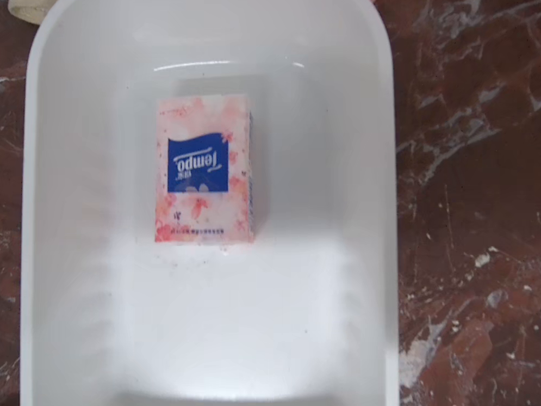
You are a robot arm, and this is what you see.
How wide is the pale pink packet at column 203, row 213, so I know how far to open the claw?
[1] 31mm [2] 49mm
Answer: 2
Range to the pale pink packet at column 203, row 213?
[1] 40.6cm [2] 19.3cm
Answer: 2
